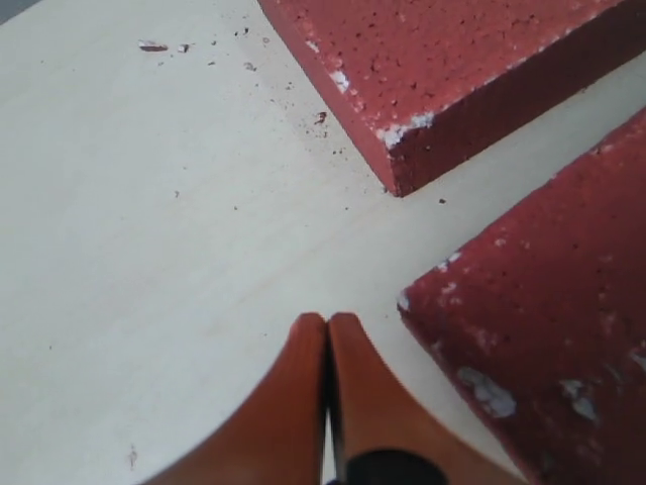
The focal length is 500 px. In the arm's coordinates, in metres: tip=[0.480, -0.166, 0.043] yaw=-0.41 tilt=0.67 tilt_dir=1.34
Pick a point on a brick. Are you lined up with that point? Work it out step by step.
Brick: at (427, 81)
Going straight down, the gripper lands at: (350, 359)
Gap right in the image ≈ 0.029 m
Gap up in the image ≈ 0.082 m
Image right, in the arm's axes = (cos(yaw), sin(yaw)) = (cos(-0.41), sin(-0.41)) = (0.917, -0.399)
Image up, in the arm's axes = (-sin(yaw), cos(yaw)) = (0.399, 0.917)
Move = gap right × image right + gap up × image up = 0.029 × (0.917, -0.399) + 0.082 × (0.399, 0.917) = (0.059, 0.064) m
Goal = tip + move = (0.480, -0.166) + (0.059, 0.064) = (0.539, -0.102) m
Distance to move = √(0.059² + 0.064²) = 0.087 m
Lined up (within 0.02 m)? 0.087 ≥ 0.02, so no
